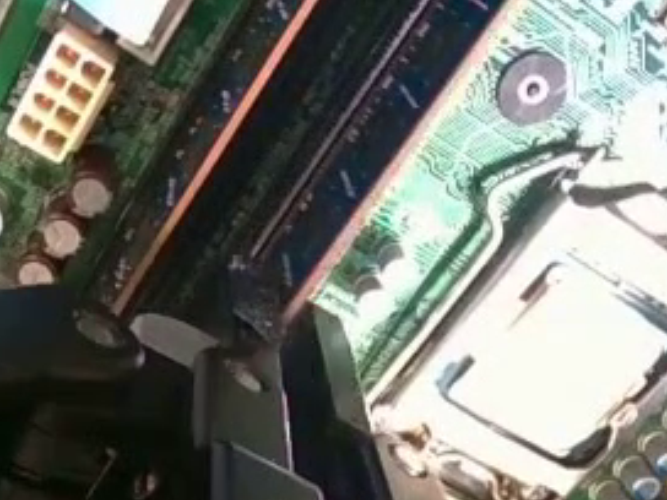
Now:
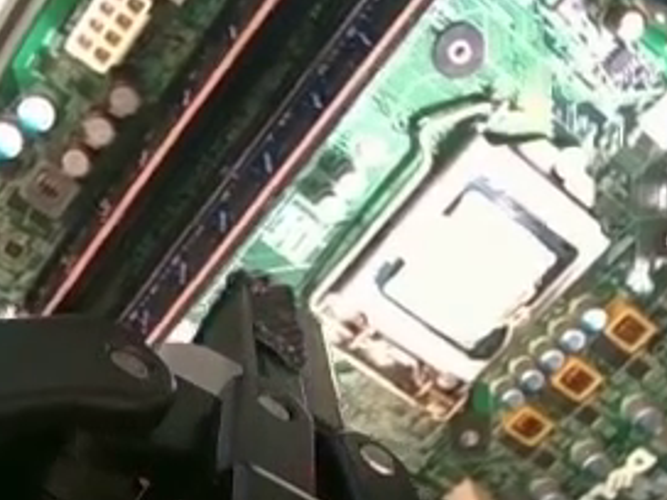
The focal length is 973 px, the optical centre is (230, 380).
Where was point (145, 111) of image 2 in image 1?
[122, 202]
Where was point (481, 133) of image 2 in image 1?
[567, 192]
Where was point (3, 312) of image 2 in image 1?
out of view
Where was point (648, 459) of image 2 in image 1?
out of view
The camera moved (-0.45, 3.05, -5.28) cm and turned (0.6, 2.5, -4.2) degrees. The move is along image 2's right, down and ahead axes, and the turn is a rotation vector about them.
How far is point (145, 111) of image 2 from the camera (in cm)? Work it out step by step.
Match in image 1: (122, 202)
Lens distortion: small
With the camera's turn undone = (122, 202) rotated by (-0.6, -2.5, 4.2) degrees = (92, 203)
Parallax in y = 203 − 111 = 92 px
Pixels from centre = 203 − 380 = -177 px
Depth = (focal length × move down − pixels from centre × move ahead) ÷ parallax = (973 × 3.05 − (-177) × (-5.28)) ÷ 92 = (2967.65 − 934.56) ÷ 92 = 2033.09 ÷ 92 = 22.1 cm
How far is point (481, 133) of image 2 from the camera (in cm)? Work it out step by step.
Match in image 1: (567, 192)
Lens distortion: small
With the camera's turn undone = (567, 192) rotated by (-0.6, -2.5, 4.2) degrees = (532, 228)
Parallax in y = 228 − 133 = 95 px
Pixels from centre = 228 − 380 = -152 px
Depth = (focal length × move down − pixels from centre × move ahead) ÷ parallax = (973 × 3.05 − (-152) × (-5.28)) ÷ 95 = (2967.65 − 802.56) ÷ 95 = 2165.09 ÷ 95 = 22.8 cm
